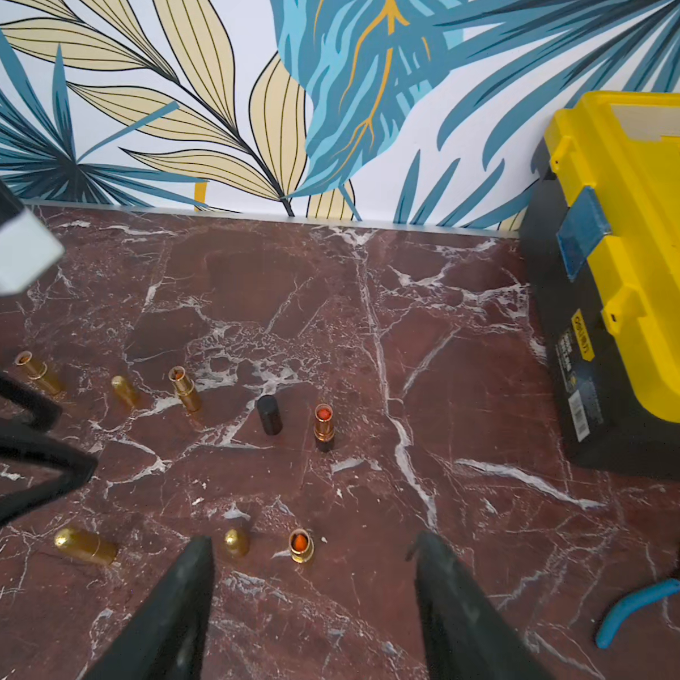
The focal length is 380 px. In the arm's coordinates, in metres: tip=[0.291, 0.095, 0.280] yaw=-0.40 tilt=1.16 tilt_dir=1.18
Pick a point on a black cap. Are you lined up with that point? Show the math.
Black cap: pixel (266, 404)
Where the gripper would land if it went straight down: (323, 639)
Offset right in the image: about -0.052 m
Offset up in the image: about 0.167 m
Image right, in the arm's axes = (cos(yaw), sin(yaw)) = (cos(-0.40), sin(-0.40)) = (0.921, -0.389)
Image up, in the arm's axes = (-sin(yaw), cos(yaw)) = (0.389, 0.921)
Move = offset right * image right + offset up * image up = -0.052 * (0.921, -0.389) + 0.167 * (0.389, 0.921) = (0.017, 0.174) m
New position = tip + move = (0.291, 0.095) + (0.017, 0.174) = (0.308, 0.269) m
Length of the move = sqrt(0.017^2 + 0.174^2) = 0.175 m
Lined up (within 0.02 m)? 0.175 >= 0.02, so no
